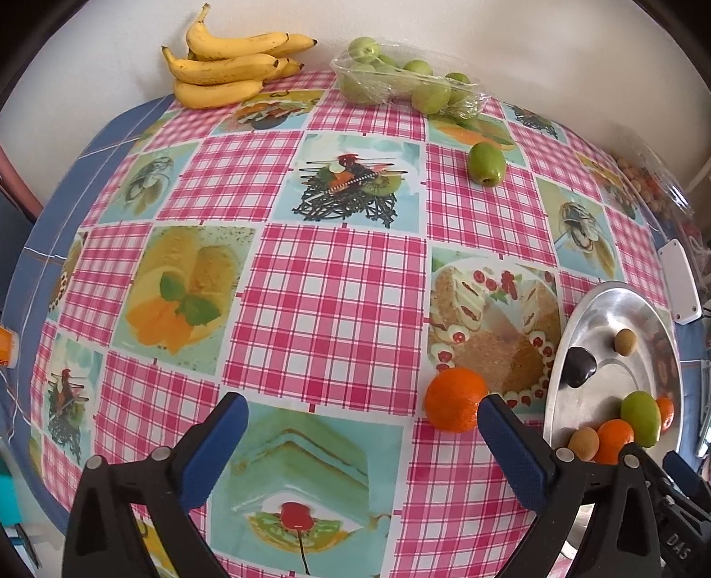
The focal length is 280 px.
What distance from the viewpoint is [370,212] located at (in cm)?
20.9

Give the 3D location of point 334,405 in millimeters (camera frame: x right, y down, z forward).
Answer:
(-13, 68, 152)

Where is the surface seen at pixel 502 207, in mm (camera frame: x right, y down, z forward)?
(131, -77, 218)

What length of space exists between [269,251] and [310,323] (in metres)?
0.064

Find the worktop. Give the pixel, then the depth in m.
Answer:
(333, 303), 0.178 m

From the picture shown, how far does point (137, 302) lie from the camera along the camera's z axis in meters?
0.177

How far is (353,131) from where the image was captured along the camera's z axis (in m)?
0.252

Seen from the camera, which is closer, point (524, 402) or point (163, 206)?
point (524, 402)

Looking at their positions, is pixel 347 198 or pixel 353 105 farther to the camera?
pixel 353 105

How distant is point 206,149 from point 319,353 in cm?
26.0

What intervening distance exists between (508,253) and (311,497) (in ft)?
0.730

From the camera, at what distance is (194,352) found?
0.163 m

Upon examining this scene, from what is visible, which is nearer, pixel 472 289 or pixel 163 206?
pixel 472 289

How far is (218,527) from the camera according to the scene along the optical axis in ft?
0.366

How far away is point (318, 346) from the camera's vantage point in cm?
16.6

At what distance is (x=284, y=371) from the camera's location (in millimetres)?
159

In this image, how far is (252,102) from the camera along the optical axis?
0.297 metres

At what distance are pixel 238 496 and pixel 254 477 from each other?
0.063 ft
